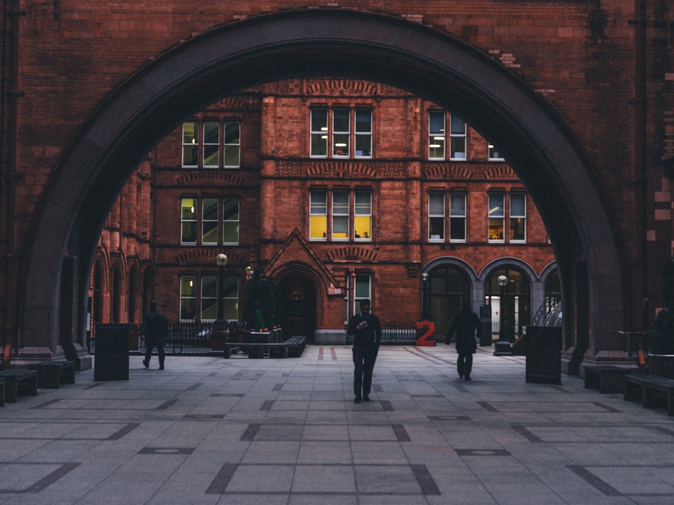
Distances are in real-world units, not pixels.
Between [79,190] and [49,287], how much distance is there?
2.23m

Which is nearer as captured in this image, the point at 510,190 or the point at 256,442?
the point at 256,442

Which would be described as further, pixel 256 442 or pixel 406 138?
pixel 406 138

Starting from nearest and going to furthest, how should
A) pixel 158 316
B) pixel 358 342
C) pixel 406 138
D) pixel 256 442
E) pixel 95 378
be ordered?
pixel 256 442 → pixel 358 342 → pixel 95 378 → pixel 158 316 → pixel 406 138

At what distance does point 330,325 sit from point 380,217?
22.1ft

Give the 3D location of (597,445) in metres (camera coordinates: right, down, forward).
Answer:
(3.25, 2.41, 10.97)

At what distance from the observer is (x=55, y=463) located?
9546 mm

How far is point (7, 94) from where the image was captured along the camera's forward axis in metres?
19.8

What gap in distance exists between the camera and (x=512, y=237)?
46.1m

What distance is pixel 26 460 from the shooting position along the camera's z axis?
9.73m

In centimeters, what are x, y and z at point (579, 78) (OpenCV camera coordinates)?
(549, -395, 1988)

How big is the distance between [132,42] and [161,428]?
34.9 feet

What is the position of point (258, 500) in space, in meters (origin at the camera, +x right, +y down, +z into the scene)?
(-0.69, 2.19, 7.82)

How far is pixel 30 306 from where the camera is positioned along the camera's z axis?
63.7ft

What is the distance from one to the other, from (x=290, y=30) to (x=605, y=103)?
7.30 meters

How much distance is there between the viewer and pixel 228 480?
28.6 feet

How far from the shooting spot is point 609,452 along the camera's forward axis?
10.4 m

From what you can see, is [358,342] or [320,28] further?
[320,28]

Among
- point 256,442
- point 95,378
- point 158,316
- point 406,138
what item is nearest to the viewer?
point 256,442

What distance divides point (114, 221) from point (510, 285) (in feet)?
66.4

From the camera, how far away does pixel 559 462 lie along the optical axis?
973 centimetres

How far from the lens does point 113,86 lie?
19.8m

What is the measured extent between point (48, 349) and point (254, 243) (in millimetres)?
28611
